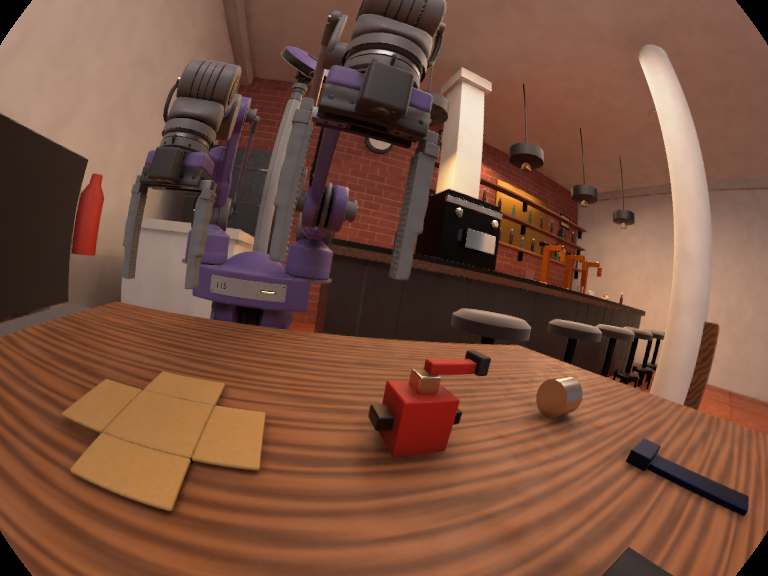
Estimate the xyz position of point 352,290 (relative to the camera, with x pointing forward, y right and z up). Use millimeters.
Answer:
(1663, -192, -15)

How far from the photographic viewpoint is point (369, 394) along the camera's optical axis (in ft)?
1.04

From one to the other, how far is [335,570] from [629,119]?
17.081ft

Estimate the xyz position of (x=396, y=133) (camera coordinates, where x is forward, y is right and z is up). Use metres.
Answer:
(0.183, 0.009, 0.116)

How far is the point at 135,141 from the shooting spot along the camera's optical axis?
1.37m

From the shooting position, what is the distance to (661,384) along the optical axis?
45.55 inches

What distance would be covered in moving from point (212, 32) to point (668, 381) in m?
5.36

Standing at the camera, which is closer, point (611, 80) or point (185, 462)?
point (185, 462)

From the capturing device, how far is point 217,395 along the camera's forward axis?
0.722 feet

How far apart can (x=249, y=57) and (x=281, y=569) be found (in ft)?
16.14

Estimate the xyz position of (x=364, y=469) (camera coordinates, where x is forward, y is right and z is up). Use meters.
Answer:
(0.176, -0.015, -0.137)

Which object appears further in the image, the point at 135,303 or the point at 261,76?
the point at 261,76

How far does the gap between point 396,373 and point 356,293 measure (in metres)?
1.28

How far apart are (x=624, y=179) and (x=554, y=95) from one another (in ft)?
10.44

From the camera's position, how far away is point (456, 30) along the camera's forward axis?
2.13 metres

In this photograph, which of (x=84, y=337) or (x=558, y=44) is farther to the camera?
(x=558, y=44)

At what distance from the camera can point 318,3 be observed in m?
1.86

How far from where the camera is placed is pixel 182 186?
22.7 centimetres

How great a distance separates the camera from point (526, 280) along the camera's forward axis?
6.701 feet

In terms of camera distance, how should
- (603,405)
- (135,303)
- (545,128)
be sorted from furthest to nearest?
(545,128) > (135,303) > (603,405)

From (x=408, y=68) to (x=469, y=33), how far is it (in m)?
3.61

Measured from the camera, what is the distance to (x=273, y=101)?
3514mm

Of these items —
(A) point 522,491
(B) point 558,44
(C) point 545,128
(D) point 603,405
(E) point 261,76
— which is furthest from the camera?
(C) point 545,128
